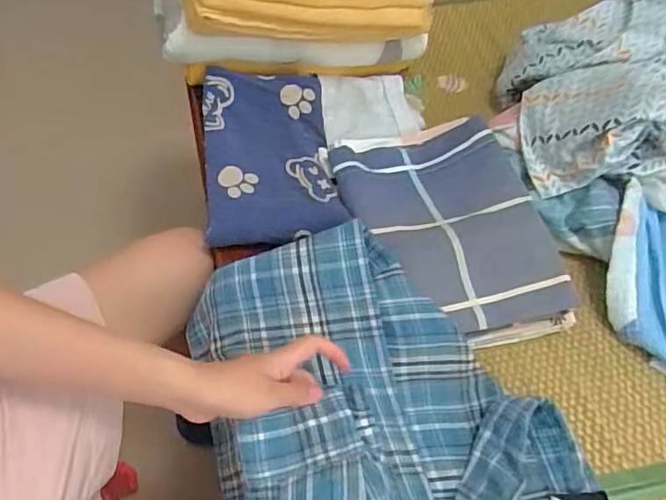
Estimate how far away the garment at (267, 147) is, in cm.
64.4
